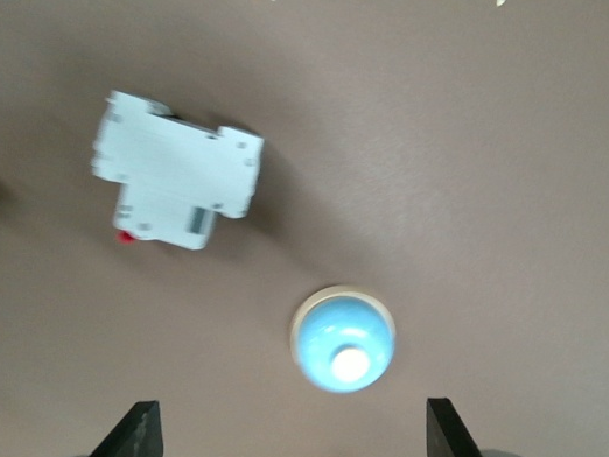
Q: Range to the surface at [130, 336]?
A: about 28.4 cm
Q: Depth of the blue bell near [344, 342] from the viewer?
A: about 25.1 cm
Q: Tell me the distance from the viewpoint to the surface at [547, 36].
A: about 25.0 cm
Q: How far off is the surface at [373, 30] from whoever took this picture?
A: about 24.7 cm
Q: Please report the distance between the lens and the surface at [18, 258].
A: about 27.0 cm
